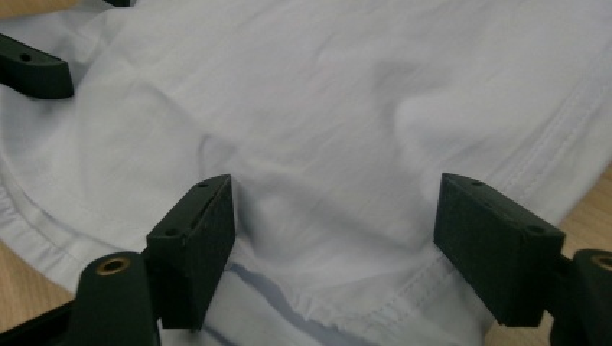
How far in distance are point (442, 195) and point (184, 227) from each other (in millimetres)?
69

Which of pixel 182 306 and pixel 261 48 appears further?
pixel 261 48

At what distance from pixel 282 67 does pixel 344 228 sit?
0.09 m

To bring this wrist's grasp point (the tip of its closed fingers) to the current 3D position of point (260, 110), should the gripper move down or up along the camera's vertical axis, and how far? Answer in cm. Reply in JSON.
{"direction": "up", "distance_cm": 3.3}

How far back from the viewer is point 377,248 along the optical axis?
0.309ft

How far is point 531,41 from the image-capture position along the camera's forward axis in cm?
15.0

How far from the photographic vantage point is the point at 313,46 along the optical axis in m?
0.15

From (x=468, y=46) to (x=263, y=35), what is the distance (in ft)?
0.34

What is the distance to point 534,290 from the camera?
0.06m

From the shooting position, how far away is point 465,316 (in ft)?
0.27

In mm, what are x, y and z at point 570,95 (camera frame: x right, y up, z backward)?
(108, 31, -127)

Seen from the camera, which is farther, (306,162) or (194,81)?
(194,81)

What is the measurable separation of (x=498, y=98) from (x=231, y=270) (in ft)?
0.39

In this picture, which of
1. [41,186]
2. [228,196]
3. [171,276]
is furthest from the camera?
[41,186]

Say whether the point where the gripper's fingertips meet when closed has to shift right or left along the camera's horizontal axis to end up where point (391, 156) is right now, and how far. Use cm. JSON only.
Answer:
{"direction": "right", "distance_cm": 2.1}

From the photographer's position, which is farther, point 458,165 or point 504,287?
point 458,165

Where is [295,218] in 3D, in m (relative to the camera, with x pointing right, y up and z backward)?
(-0.003, -0.015, -0.100)

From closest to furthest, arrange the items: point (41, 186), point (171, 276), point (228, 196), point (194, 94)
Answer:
1. point (171, 276)
2. point (228, 196)
3. point (41, 186)
4. point (194, 94)

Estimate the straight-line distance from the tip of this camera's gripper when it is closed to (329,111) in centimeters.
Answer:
3.4

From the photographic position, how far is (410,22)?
155 mm

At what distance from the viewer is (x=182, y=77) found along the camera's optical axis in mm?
153

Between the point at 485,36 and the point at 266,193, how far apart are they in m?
0.13

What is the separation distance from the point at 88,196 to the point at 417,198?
0.12 metres

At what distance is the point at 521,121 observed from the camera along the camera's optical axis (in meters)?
0.11

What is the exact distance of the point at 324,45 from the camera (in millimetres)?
154

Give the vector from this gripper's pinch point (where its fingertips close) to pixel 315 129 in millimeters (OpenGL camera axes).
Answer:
(-5, 23, -8)

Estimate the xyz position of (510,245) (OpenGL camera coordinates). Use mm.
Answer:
(42, -15, -64)
